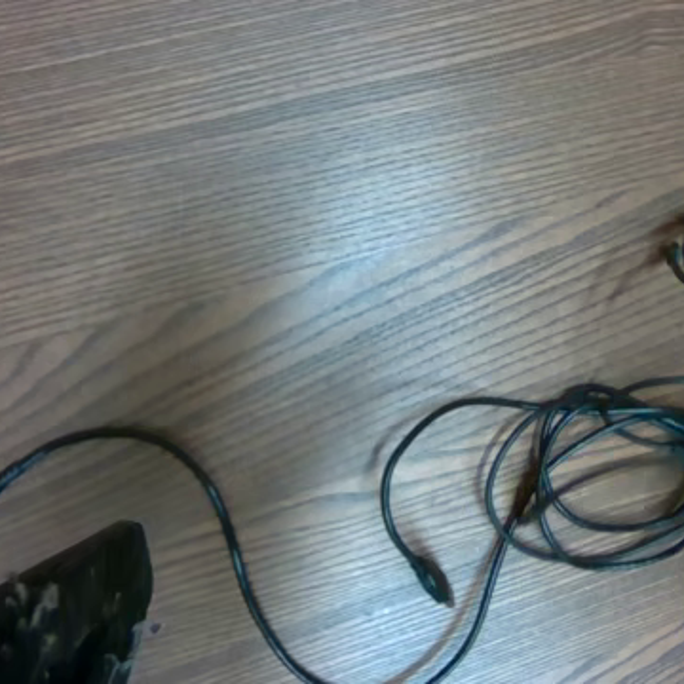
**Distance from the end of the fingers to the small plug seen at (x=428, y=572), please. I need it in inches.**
11.4 inches.

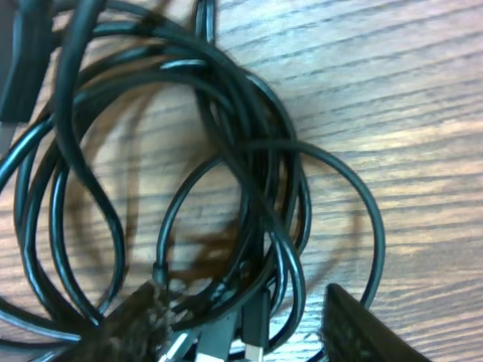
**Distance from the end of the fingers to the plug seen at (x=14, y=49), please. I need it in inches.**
3.4 inches.

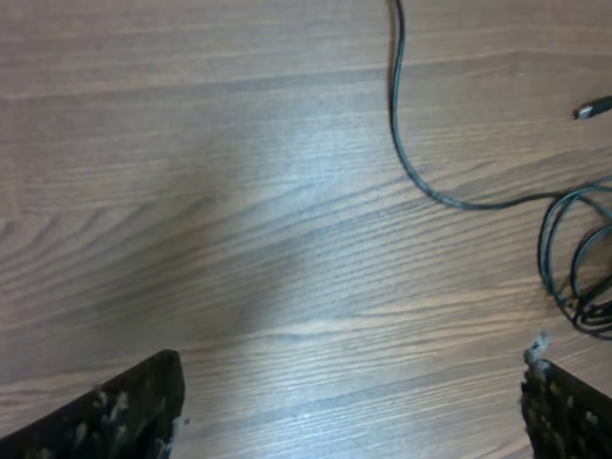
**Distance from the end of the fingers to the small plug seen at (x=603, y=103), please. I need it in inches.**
17.3 inches.

